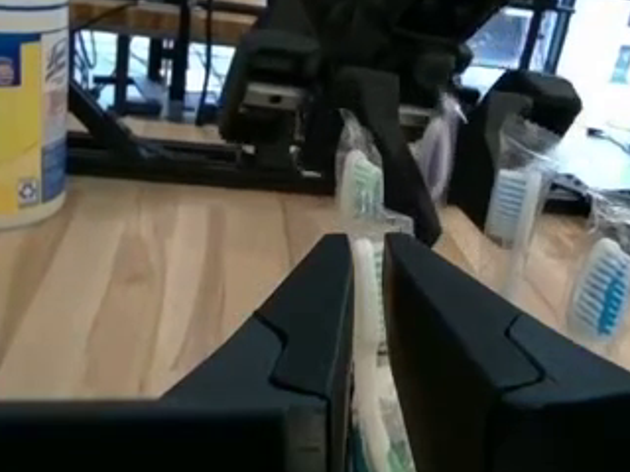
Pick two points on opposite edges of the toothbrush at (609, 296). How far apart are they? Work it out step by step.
True size ≈ 1.7 cm
Endpoints: (574, 282), (629, 304)
Size in the image = sqrt((629 - 574)^2 + (304 - 282)^2) = 59 px
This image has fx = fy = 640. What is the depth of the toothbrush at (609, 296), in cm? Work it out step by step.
Distance = focal length * true size / size in the image = 640 * 1.7 / 59 = 18.4 cm
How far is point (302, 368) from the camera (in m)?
0.063
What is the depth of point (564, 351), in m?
0.067
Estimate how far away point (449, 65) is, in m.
0.314
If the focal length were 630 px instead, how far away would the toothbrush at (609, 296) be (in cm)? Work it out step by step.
Distance = focal length * true size / size in the image = 630 * 1.7 / 59 = 18.2 cm
